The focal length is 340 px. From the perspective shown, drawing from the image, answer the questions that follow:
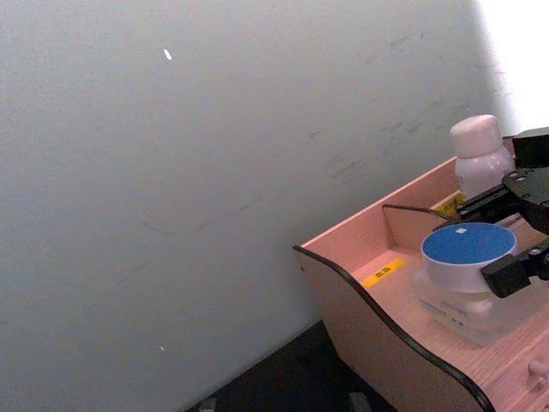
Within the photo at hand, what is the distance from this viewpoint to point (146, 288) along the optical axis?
14.69 inches

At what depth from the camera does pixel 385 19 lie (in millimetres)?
401

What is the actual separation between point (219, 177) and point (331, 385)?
0.264m

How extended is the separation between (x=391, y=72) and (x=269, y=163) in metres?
0.193

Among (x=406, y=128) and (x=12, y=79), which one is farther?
(x=406, y=128)

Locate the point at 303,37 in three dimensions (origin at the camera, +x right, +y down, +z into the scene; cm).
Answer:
(3.0, -18.1, 37.2)

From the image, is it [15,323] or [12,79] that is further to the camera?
[15,323]

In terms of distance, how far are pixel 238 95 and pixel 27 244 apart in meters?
0.256

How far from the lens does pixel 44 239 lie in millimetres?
327

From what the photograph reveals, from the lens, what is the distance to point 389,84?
0.422m

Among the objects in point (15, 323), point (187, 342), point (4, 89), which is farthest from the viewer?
point (187, 342)

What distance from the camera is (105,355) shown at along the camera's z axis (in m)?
0.374

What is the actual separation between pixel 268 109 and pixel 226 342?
0.289 meters

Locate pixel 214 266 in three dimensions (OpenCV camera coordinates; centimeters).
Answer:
(-7.1, 7.7, 39.5)

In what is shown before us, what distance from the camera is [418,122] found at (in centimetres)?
45.0

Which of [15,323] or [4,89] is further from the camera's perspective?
[15,323]

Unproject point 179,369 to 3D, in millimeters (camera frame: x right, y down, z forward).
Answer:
(-117, 206, 409)

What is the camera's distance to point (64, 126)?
31.3 centimetres

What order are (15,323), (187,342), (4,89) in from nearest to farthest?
(4,89) < (15,323) < (187,342)

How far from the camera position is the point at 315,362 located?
0.408 metres

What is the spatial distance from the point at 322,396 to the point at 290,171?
254 millimetres

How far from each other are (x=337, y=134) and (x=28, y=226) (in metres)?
0.342

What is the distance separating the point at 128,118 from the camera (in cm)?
33.0
